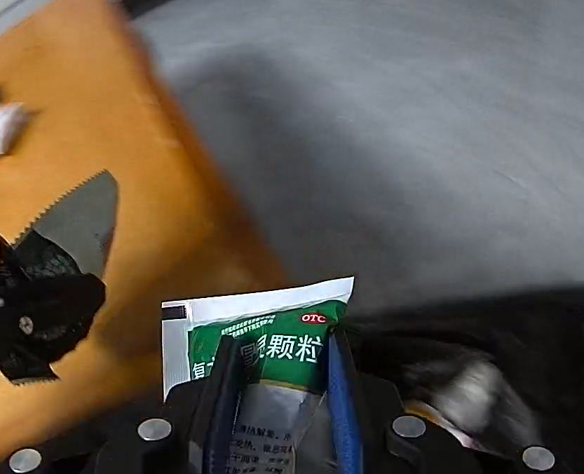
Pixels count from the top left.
depth of the point at <446, 303> = 389 millimeters
depth of the black bin at <583, 356> = 356 millimeters
depth to the point at <85, 73> = 370 millimeters
